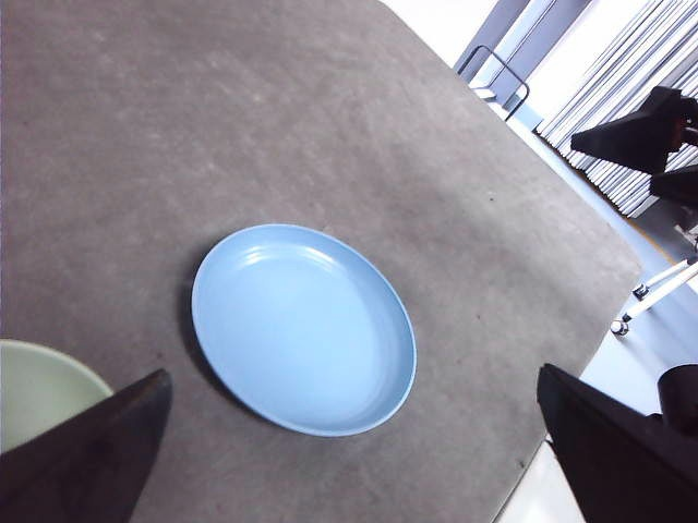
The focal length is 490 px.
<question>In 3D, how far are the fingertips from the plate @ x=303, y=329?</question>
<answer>30.7cm</answer>
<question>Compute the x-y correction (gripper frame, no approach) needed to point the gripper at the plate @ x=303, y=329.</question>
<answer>4.7cm left, 13.2cm down</answer>
